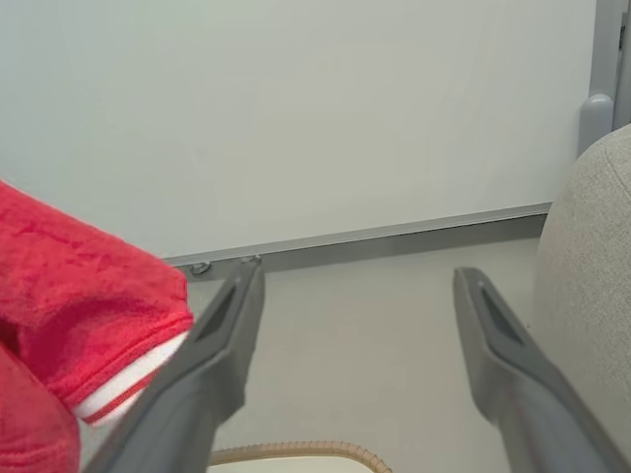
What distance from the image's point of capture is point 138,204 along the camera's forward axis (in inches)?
29.98

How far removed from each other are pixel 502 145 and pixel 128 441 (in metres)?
0.65

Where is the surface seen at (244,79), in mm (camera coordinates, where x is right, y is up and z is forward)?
(-90, 202, 618)

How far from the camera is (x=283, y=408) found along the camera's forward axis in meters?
0.62

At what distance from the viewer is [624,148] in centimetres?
33.0

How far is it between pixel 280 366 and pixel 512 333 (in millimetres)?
619

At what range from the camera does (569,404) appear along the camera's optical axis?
70 mm

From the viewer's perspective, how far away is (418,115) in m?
0.62

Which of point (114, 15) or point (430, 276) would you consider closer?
point (114, 15)

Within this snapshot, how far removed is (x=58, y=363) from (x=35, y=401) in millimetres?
18

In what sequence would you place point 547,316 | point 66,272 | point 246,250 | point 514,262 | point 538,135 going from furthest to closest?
point 246,250 > point 514,262 > point 538,135 > point 547,316 > point 66,272

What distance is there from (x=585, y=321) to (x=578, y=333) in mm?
17

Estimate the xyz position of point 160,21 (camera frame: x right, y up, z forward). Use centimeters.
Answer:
(-18.7, 26.1, 58.5)

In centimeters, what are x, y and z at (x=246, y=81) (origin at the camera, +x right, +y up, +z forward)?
(-8.8, 20.0, 61.9)

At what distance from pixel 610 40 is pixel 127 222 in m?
0.73

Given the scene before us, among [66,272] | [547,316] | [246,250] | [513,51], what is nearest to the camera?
[66,272]

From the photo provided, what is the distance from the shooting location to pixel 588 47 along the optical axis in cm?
54.6

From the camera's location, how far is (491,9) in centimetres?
53.5

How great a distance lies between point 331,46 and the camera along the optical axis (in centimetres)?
58.1

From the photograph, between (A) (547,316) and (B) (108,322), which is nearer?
(B) (108,322)

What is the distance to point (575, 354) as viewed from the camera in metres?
0.33

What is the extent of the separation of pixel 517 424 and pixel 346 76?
1.898 ft
